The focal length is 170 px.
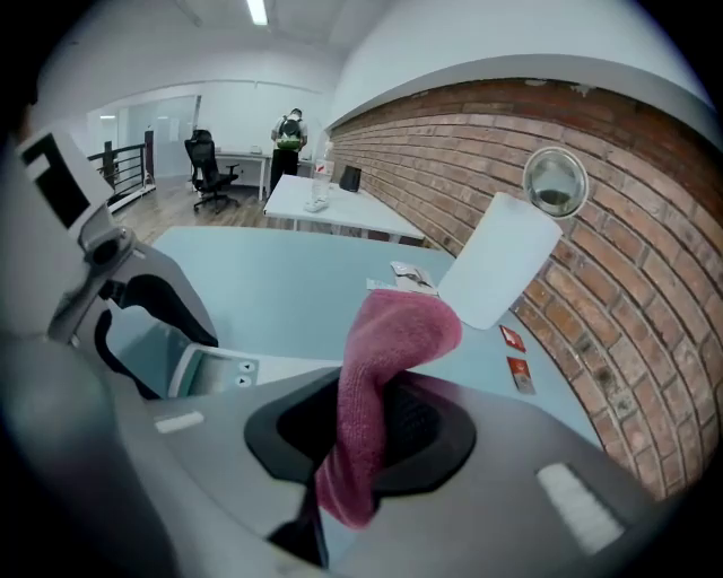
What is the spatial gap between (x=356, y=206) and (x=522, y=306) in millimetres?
714

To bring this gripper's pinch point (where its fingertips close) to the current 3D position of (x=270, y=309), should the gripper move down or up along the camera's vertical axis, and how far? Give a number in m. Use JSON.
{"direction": "up", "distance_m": 0.023}

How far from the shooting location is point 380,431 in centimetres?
7.3

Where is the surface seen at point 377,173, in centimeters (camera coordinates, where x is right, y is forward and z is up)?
(8.5, 103.7, 75.5)

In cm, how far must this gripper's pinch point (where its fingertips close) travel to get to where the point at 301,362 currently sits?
6.1

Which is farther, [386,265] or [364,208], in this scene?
[364,208]

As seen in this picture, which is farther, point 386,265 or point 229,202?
point 229,202

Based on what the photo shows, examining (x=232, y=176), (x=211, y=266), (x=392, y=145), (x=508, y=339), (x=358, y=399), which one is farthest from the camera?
(x=232, y=176)

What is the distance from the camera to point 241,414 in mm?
38

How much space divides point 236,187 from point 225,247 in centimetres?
364.6

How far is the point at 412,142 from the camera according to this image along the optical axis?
0.720 m

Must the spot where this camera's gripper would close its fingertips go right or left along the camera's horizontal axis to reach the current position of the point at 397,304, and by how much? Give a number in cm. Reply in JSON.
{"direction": "right", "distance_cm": 2.6}

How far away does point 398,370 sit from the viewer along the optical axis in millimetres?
83

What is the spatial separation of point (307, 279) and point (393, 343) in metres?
0.189

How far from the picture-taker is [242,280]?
19.9 cm

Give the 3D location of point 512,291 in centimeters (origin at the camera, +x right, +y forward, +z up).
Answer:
(23.4, 22.2, -1.2)

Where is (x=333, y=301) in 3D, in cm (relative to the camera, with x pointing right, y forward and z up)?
(-4.2, 22.4, -2.4)

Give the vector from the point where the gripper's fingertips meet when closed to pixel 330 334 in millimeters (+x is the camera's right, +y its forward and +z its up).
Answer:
(-32, 76, -3)

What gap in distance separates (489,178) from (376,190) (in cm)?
76.3

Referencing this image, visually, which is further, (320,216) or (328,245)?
(320,216)

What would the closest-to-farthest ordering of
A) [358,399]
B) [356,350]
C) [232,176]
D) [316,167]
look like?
1. [358,399]
2. [356,350]
3. [316,167]
4. [232,176]

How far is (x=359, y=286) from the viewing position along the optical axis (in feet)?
0.879

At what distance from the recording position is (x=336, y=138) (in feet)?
7.256

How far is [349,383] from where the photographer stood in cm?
7.9

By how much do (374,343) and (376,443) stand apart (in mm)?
54

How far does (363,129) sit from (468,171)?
1.393 meters

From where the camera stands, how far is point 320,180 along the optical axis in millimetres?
570
